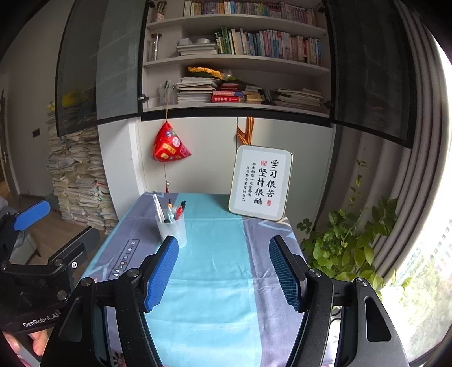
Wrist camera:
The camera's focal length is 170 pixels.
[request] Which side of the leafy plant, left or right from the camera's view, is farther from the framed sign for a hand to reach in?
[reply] right
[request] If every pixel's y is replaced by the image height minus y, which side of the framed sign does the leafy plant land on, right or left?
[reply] right
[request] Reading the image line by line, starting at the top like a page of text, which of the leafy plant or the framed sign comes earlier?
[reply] the framed sign
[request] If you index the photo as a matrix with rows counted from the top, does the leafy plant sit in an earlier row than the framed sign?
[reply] no
